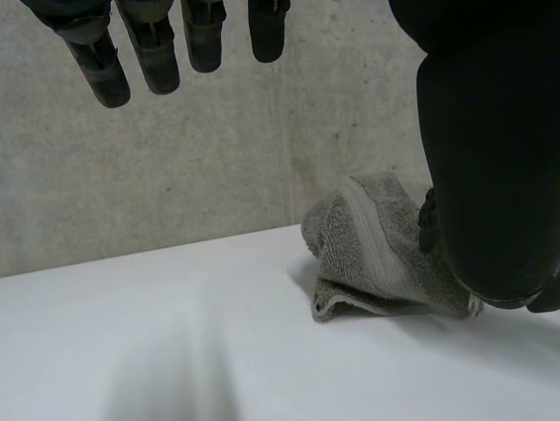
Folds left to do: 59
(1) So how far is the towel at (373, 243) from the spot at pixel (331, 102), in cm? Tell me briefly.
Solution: Measured point to point, the towel at (373, 243) and the spot at pixel (331, 102) are 40.2cm apart.
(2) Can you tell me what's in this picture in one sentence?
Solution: A crumpled grey towel lies on a smooth white surface in front of a grey concrete-like background, with black robot fingers in the foreground.
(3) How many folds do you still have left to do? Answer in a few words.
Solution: 59 folds
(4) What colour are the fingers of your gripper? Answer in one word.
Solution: Black
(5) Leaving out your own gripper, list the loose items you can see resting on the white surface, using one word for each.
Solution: Towel
